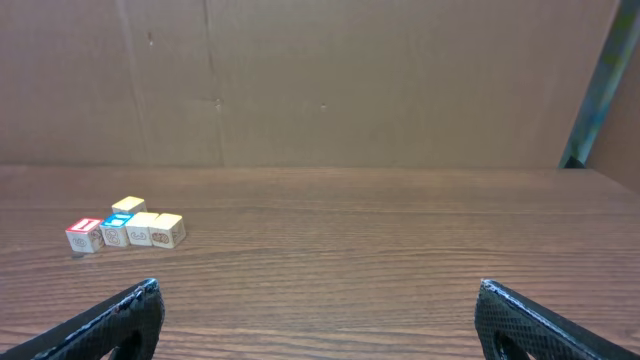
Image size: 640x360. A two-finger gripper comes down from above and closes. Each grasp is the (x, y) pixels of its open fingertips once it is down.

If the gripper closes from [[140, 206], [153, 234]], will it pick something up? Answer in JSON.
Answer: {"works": false, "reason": "finger_hits_object"}

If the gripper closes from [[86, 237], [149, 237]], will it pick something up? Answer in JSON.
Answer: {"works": false, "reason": "too_narrow"}

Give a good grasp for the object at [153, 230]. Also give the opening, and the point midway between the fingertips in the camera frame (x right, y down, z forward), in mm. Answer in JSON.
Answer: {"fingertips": [[109, 246], [152, 211]], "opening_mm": 83, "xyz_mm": [-248, 66, 432]}

